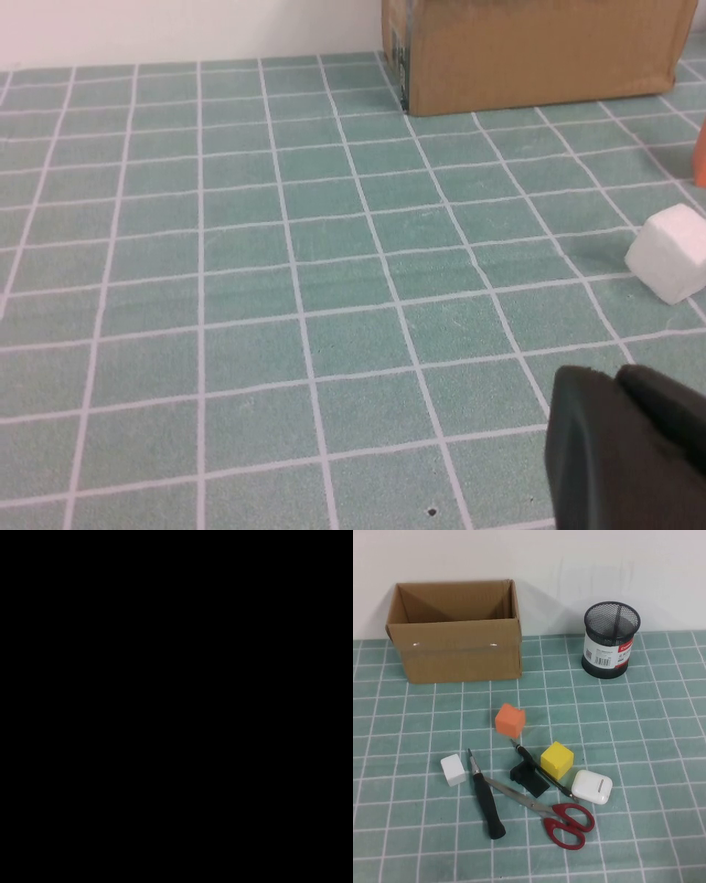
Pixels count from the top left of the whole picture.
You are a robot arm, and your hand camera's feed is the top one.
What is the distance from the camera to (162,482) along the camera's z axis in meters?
0.263

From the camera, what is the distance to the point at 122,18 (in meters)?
0.529

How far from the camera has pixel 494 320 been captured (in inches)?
12.91

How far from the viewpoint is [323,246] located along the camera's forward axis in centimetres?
37.3

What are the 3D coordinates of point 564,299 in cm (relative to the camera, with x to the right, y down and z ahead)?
(10.8, 1.0, 33.8)

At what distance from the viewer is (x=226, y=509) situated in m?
0.254

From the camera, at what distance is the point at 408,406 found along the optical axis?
28.9cm

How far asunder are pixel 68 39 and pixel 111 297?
0.965 ft

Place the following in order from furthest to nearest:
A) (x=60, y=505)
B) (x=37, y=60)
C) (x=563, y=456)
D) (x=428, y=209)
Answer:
(x=37, y=60), (x=428, y=209), (x=60, y=505), (x=563, y=456)

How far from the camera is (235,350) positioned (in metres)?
0.314

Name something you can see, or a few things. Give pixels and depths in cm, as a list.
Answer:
- white cube (672, 252): 31.9 cm

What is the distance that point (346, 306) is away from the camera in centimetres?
33.6

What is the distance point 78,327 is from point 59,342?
11mm

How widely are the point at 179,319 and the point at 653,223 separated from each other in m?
0.235

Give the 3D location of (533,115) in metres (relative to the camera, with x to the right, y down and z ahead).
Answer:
(0.131, -0.118, 0.481)

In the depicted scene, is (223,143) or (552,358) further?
(223,143)

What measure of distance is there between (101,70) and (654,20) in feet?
1.359

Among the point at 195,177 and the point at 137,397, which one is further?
the point at 195,177
